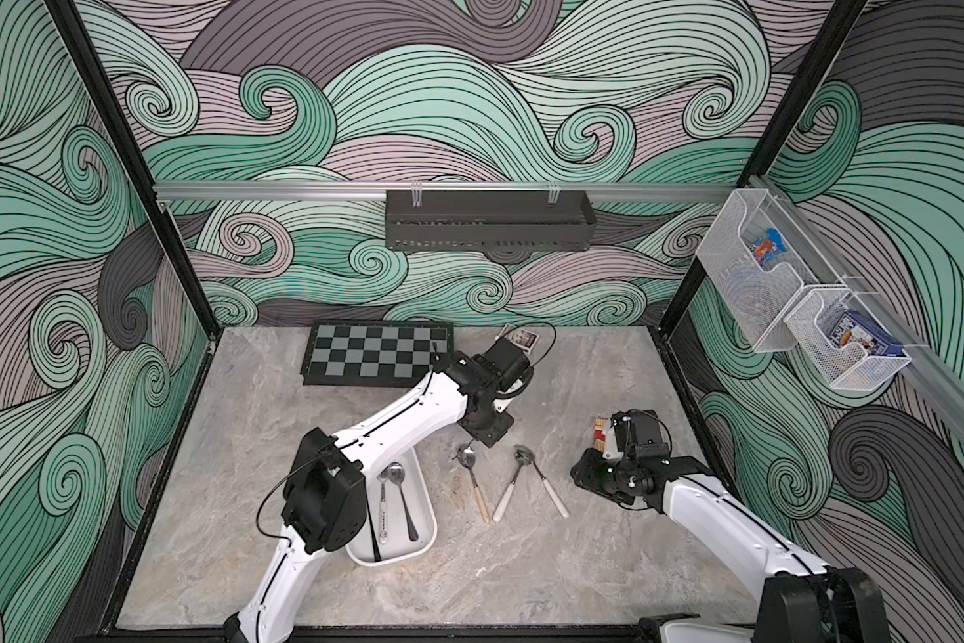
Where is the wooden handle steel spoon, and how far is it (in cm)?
(466, 455), 97.3 cm
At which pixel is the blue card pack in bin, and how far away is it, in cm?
(848, 326), 68.6 cm
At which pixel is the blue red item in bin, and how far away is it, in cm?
(766, 250), 84.8 cm
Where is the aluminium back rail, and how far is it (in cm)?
(446, 187), 95.3 cm
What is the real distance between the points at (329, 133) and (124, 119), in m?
0.370
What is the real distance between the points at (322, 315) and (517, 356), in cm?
66.3
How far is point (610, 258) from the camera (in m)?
1.115
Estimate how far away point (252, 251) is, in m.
1.107
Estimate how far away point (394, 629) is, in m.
0.814
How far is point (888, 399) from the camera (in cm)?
68.9
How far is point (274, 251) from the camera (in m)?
1.108
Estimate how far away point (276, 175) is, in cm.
97.2
